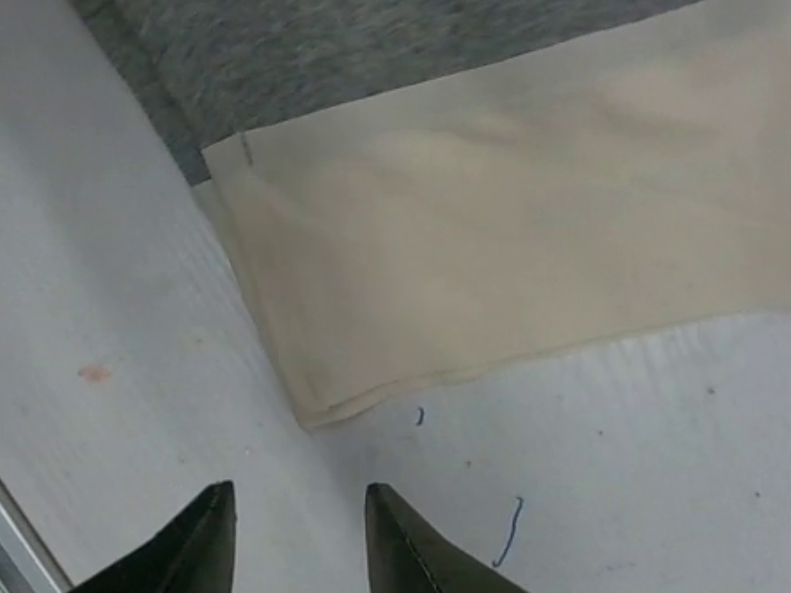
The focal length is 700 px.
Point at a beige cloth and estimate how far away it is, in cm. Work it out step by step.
Pixel: (639, 176)
Edges: (508, 62), (590, 340)
Apparent size = sqrt((590 - 508)^2 + (340 - 62)^2) = 290 px
Real size ≈ 7.2 cm
Distance from the camera = focal length * real size / apparent size = 700 * 7.2 / 290 = 17.4 cm
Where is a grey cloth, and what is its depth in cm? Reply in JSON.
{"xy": [238, 31], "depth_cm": 16.8}
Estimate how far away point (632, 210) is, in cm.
17.0
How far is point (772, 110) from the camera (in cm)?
16.0
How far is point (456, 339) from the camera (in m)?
0.186
